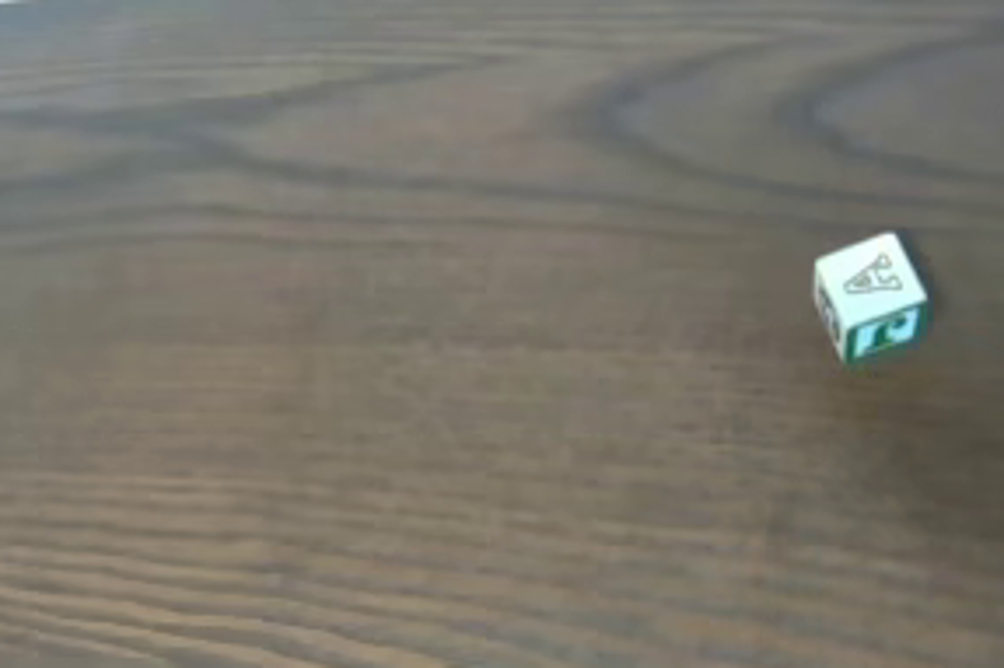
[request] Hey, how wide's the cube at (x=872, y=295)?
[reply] 3.4 cm
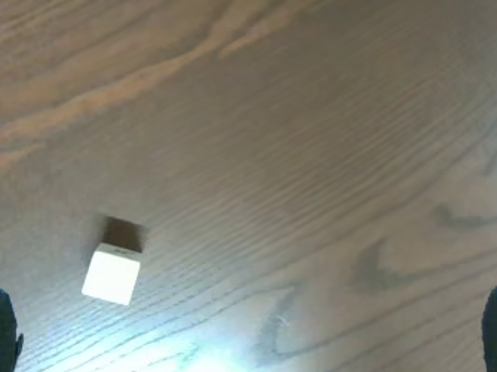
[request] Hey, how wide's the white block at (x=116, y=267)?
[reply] 3.1 cm
